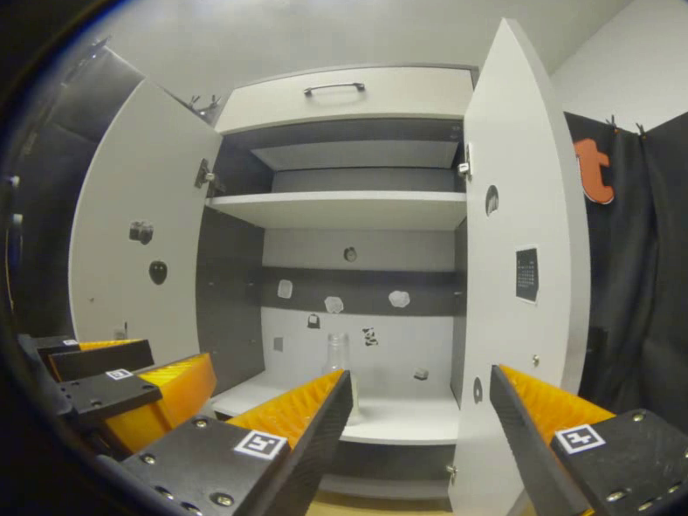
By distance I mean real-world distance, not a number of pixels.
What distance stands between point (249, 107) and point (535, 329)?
2.156 feet

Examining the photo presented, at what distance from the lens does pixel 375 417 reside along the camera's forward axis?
0.49 metres

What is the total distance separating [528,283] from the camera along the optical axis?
0.584 feet

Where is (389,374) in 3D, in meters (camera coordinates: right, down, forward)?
(0.108, 0.358, 0.692)

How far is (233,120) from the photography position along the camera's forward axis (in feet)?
1.69

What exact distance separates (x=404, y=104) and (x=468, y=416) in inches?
23.31

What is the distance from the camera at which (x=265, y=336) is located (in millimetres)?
772

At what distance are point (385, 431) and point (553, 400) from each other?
1.487ft

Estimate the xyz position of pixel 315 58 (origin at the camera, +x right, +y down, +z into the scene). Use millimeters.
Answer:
(-277, -1356, 1325)

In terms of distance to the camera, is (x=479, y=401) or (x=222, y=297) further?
(x=222, y=297)

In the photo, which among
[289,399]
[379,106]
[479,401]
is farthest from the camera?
[379,106]

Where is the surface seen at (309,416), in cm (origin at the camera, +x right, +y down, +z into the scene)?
(-1.9, 7.5, 10.1)

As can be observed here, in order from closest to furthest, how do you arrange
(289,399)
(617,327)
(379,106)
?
(289,399) → (379,106) → (617,327)

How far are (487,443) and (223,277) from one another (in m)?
0.59

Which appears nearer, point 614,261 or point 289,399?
point 289,399

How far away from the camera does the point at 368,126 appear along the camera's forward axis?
1.553 ft

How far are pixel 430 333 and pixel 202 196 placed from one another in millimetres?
639

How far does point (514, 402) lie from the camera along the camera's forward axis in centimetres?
9.1

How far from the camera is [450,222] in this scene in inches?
22.32

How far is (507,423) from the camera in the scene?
92mm

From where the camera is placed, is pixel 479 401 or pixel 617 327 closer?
pixel 479 401

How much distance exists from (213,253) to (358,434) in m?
0.48

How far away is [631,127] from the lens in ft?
1.87
